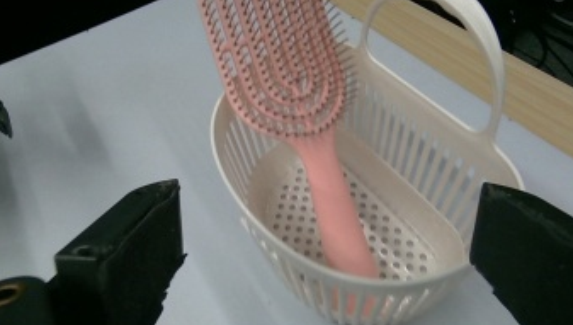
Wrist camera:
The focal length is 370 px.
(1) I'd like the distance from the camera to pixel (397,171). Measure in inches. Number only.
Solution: 10
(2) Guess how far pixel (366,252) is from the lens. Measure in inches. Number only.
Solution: 8
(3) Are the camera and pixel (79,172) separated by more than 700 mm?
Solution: No
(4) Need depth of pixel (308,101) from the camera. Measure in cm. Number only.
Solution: 20
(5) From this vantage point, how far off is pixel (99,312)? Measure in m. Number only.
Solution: 0.06
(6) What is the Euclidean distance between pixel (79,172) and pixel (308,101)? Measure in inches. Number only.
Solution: 9
